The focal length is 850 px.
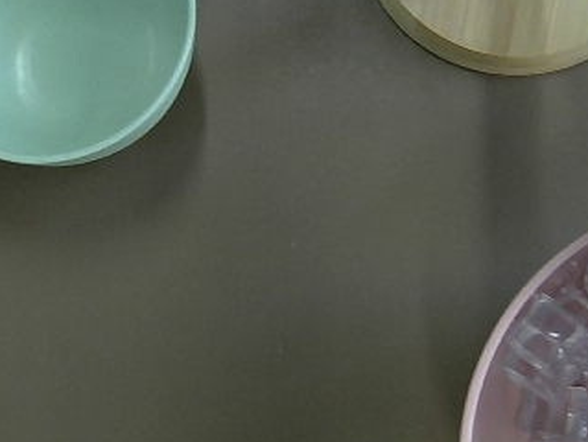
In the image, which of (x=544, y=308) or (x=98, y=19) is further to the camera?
(x=98, y=19)

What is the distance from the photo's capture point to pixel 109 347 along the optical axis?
1.344 ft

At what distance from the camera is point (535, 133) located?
16.26 inches

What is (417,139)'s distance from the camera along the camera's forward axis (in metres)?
0.417

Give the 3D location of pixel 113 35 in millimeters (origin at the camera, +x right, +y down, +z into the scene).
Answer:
(-89, -91, 428)

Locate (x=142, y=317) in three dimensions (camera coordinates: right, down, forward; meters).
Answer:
(-0.073, 0.047, 0.411)

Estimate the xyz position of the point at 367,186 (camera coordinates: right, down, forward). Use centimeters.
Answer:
(3.6, -1.6, 41.4)

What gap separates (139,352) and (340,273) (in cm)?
10.4

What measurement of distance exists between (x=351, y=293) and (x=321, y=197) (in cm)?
4.9

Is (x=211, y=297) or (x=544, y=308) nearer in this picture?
(x=544, y=308)

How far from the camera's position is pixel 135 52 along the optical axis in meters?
0.424

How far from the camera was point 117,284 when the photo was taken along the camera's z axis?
41.5 centimetres

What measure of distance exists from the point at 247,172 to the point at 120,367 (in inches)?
4.46

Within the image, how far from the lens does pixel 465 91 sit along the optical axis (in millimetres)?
420

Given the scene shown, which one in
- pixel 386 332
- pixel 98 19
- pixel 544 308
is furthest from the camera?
pixel 98 19

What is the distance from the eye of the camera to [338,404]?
39.6 cm

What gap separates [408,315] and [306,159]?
0.091 meters

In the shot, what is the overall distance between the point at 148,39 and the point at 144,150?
5.3 cm

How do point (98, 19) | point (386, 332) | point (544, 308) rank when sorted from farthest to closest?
point (98, 19) > point (386, 332) > point (544, 308)

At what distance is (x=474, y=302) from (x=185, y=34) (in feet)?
0.590

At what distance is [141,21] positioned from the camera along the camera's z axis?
0.422 m

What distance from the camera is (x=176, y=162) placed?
424 mm
